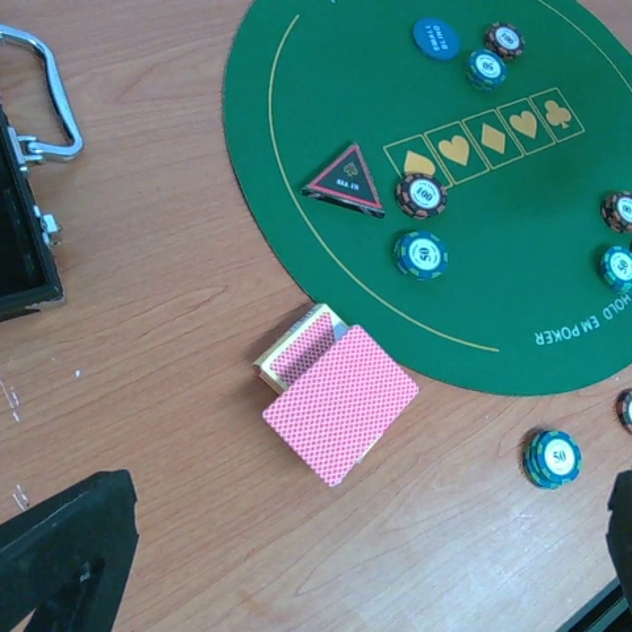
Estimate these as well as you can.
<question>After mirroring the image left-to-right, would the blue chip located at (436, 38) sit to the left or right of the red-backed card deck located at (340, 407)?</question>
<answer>Left.</answer>
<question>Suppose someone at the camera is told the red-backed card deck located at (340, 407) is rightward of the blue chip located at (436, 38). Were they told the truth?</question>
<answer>No.</answer>
